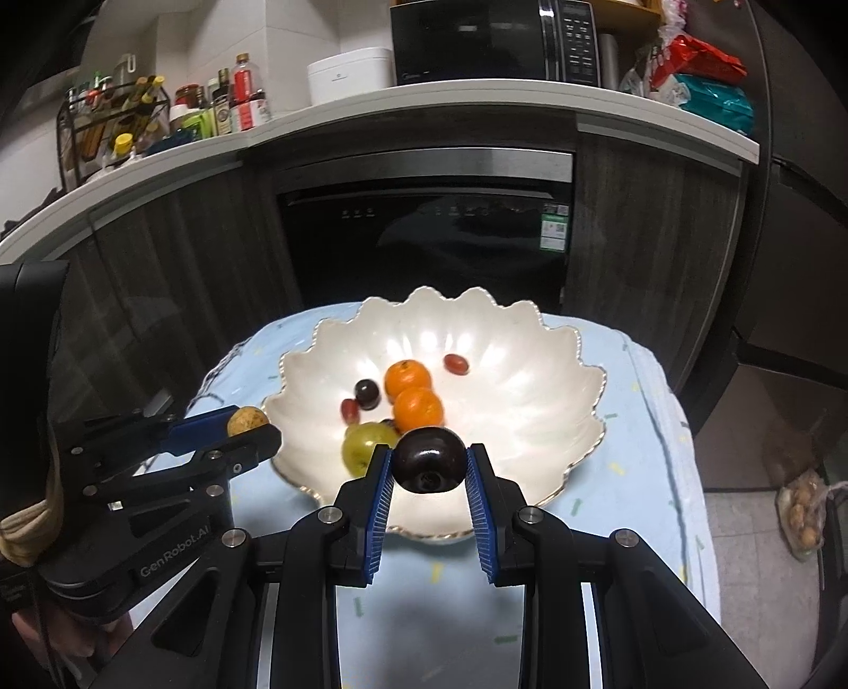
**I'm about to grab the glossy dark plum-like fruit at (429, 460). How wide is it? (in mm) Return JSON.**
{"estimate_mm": 27}

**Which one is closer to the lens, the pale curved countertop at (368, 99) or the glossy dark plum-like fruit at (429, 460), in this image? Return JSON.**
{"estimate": "glossy dark plum-like fruit"}

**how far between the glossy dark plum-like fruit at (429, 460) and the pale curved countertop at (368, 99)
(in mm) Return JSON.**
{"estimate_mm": 542}

